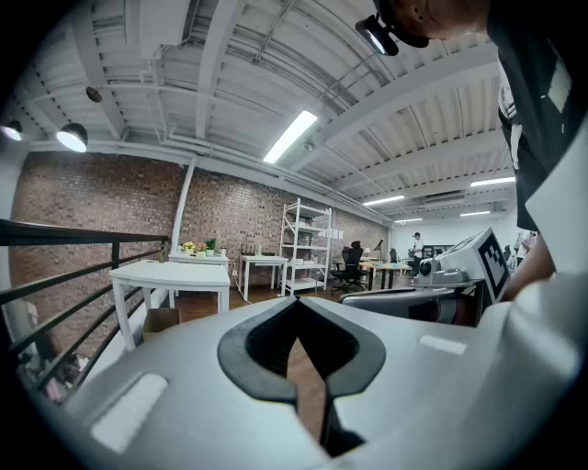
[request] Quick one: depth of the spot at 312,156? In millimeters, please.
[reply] About 2258 mm.
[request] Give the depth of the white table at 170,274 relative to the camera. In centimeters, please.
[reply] About 70.3 cm.
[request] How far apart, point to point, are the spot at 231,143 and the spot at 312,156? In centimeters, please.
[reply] About 164.2 cm.
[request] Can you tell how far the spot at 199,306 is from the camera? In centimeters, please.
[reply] About 164.4 cm.
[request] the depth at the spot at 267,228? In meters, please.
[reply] About 3.008 m.
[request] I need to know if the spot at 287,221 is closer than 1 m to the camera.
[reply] No.
